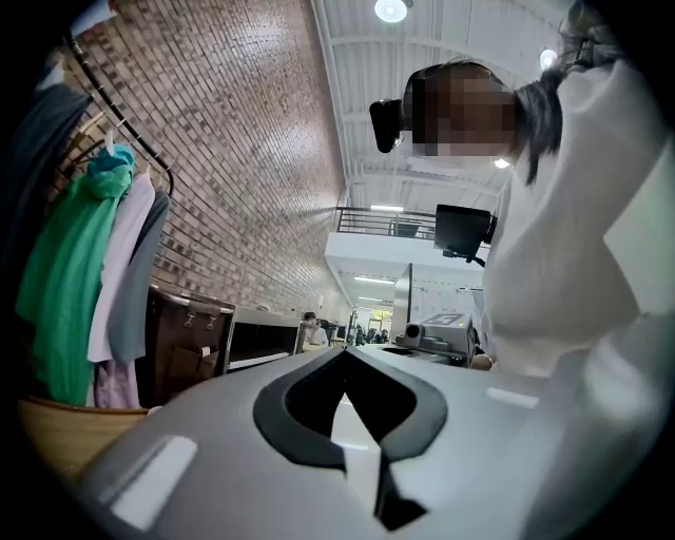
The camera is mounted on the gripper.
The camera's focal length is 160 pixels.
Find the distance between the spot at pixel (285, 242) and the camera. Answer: approximately 1.94 metres
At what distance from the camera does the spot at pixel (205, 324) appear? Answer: approximately 0.51 metres
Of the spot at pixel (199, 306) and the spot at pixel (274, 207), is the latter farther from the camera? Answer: yes
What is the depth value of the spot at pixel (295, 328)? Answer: approximately 1.29 metres
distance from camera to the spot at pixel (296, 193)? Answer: approximately 2.06 metres
